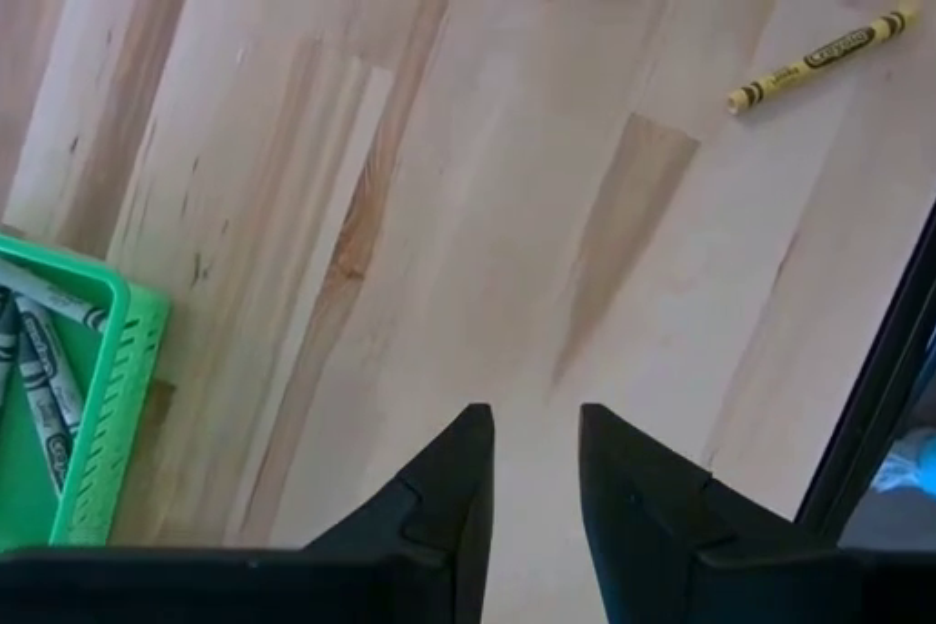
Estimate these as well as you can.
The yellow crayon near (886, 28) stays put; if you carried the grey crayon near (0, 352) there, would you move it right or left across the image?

Right.

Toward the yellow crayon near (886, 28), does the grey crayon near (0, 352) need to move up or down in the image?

Up.

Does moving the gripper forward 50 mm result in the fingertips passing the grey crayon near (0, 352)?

No.

